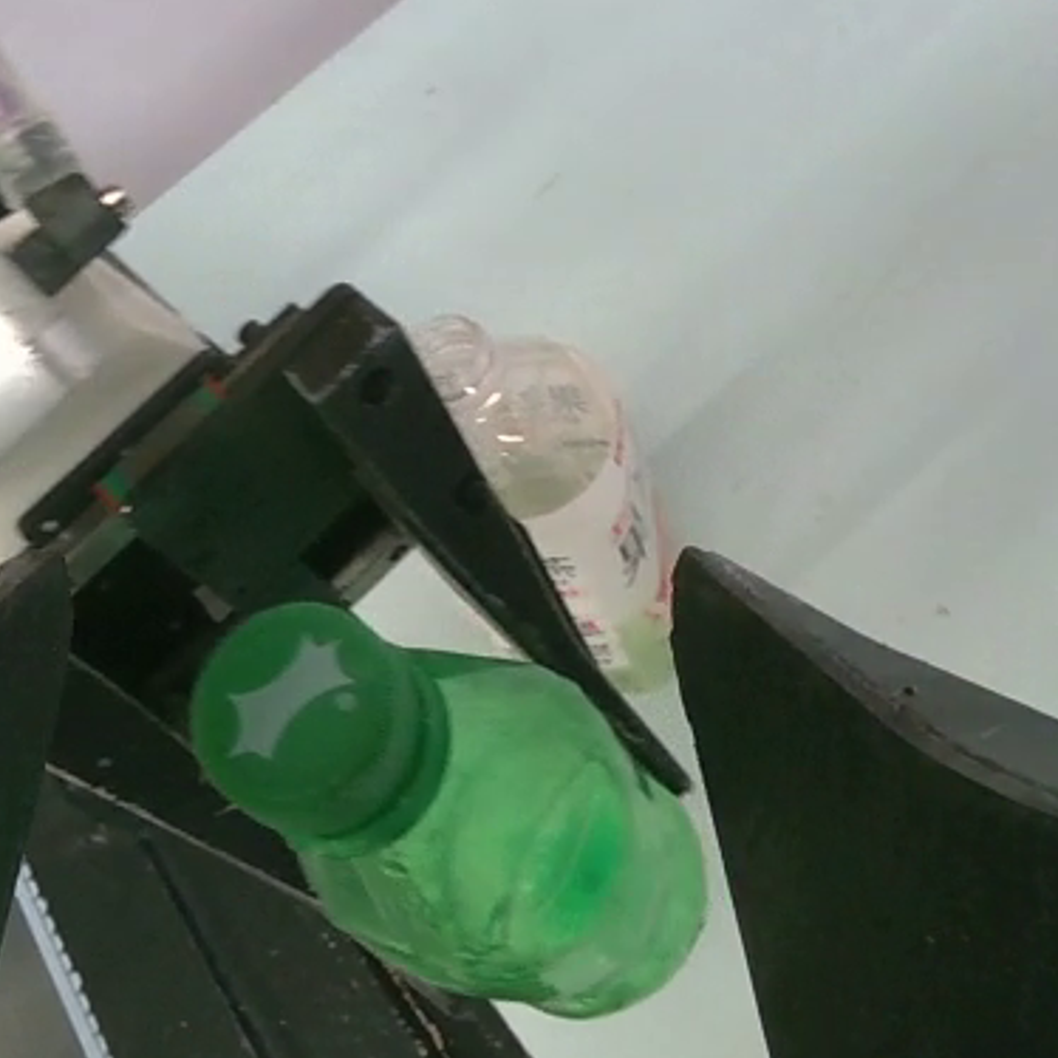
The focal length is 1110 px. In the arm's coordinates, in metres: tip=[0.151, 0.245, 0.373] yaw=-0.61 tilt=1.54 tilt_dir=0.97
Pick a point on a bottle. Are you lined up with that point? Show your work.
Bottle: pixel (471, 818)
Spot straight below the gripper: (469, 704)
Gap right in the picture ≈ 0.000 m
Gap up in the picture ≈ -0.019 m
Picture right, in the arm's axes = (cos(yaw), sin(yaw)) = (cos(-0.61), sin(-0.61)) = (0.820, -0.573)
Picture up, in the arm's axes = (-sin(yaw), cos(yaw)) = (0.573, 0.820)
Move = gap right × picture right + gap up × picture up = 0.000 × (0.820, -0.573) + (-0.019) × (0.573, 0.820) = (-0.011, -0.016) m
New position = tip + move = (0.151, 0.245) + (-0.011, -0.016) = (0.140, 0.229) m
Length of the move = √((-0.011)² + (-0.016)²) = 0.019 m
Lined up (within 0.02 m)? 0.019 < 0.02, so yes
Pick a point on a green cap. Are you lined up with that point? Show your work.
Green cap: pixel (321, 725)
Spot straight below the gripper: (469, 704)
Gap right in the picture ≈ -0.008 m
Gap up in the picture ≈ -0.019 m
Picture right, in the arm's axes = (cos(yaw), sin(yaw)) = (cos(-0.61), sin(-0.61)) = (0.820, -0.573)
Picture up, in the arm's axes = (-sin(yaw), cos(yaw)) = (0.573, 0.820)
Move = gap right × picture right + gap up × picture up = -0.008 × (0.820, -0.573) + (-0.019) × (0.573, 0.820) = (-0.017, -0.011) m
New position = tip + move = (0.151, 0.245) + (-0.017, -0.011) = (0.134, 0.234) m
Length of the move = √((-0.017)² + (-0.011)²) = 0.02025 m
Lined up (within 0.02 m)? 0.02025 ≥ 0.02, so no
